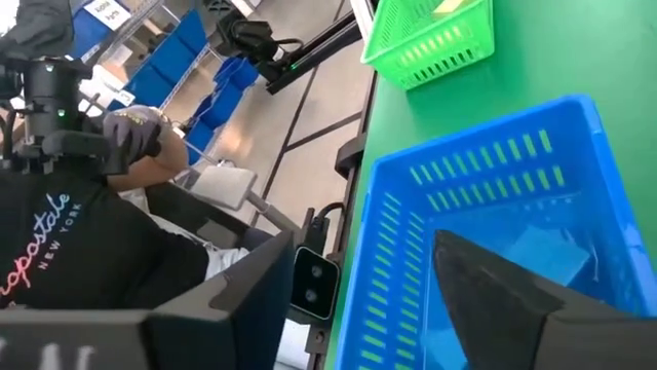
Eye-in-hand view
The range from the camera to the person at pixel (92, 256) is 51.5 cm.
In camera coordinates, pixel (338, 67) has a depth of 261.0 cm.
The camera depth at pixel (341, 94) is 232.0 cm.
The depth of pixel (415, 147) is 19.7 cm.
The real-world distance between pixel (318, 310) and the person at pixel (92, 256) is approximately 46.0 cm.
